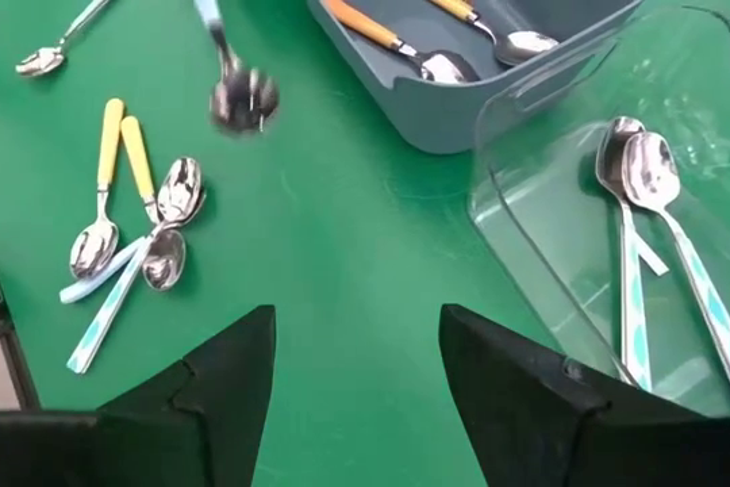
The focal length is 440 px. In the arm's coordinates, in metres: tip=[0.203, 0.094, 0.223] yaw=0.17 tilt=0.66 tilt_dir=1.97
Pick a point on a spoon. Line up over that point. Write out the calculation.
Spoon: pixel (653, 184)
Going straight down, the gripper lands at: (382, 356)
Offset right in the image ≈ 0.200 m
Offset up in the image ≈ 0.118 m
Image right, in the arm's axes = (cos(yaw), sin(yaw)) = (cos(0.17), sin(0.17)) = (0.986, 0.169)
Image up, in the arm's axes = (-sin(yaw), cos(yaw)) = (-0.169, 0.986)
Move = offset right × image right + offset up × image up = 0.200 × (0.986, 0.169) + 0.118 × (-0.169, 0.986) = (0.177, 0.150) m
Goal = tip + move = (0.203, 0.094) + (0.177, 0.150) = (0.380, 0.244) m
Distance to move = √(0.177² + 0.150²) = 0.232 m
Lined up before the move (within 0.02 m)? 0.232 ≥ 0.02, so no
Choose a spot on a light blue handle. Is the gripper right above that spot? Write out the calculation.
Light blue handle: pixel (98, 330)
Going straight down, the gripper lands at: (382, 356)
Offset right in the image ≈ -0.230 m
Offset up in the image ≈ 0.020 m
Image right, in the arm's axes = (cos(yaw), sin(yaw)) = (cos(0.17), sin(0.17)) = (0.986, 0.169)
Image up, in the arm's axes = (-sin(yaw), cos(yaw)) = (-0.169, 0.986)
Move = offset right × image right + offset up × image up = -0.230 × (0.986, 0.169) + 0.020 × (-0.169, 0.986) = (-0.230, -0.019) m
Goal = tip + move = (0.203, 0.094) + (-0.230, -0.019) = (-0.027, 0.075) m
Distance to move = √((-0.230)² + (-0.019)²) = 0.231 m
Lined up (within 0.02 m)? 0.231 ≥ 0.02, so no
